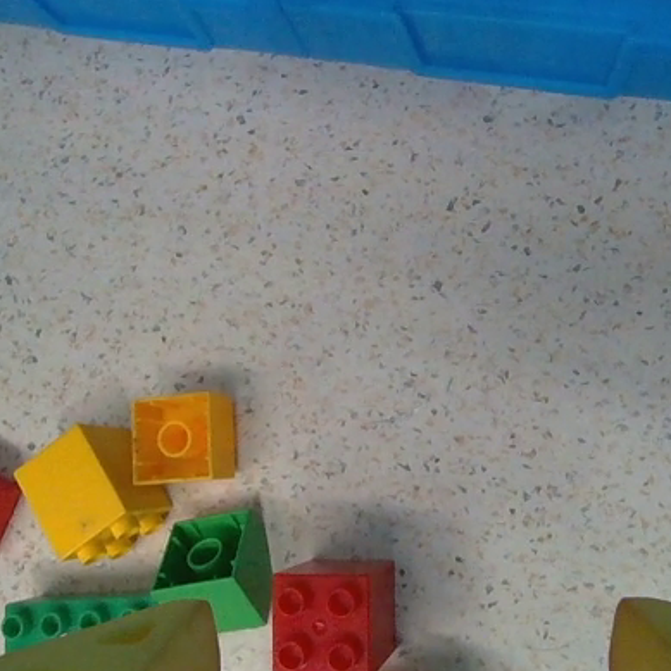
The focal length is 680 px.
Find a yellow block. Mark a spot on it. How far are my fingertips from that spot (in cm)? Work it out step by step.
Where the fingertips would meet: pixel (412, 633), depth ~ 9.3 cm
Yellow block: pixel (92, 513), depth ~ 23.6 cm
Ahead = object depth - fingertip depth = 23.6 - 9.3 = 14.3 cm
Right of the fingertips ~ -11.0 cm
Down from the fingertips ~ 1.1 cm
Total distance = sqrt(ahead**2 + right**2 + down**2) = sqrt(14.3**2 + (-11.0)**2 + 1.1**2) = 18.1 cm
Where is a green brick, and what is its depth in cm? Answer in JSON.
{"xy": [45, 618], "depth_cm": 24.2}
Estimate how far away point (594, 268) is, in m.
0.243
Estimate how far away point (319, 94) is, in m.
0.273
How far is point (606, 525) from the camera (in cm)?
23.1
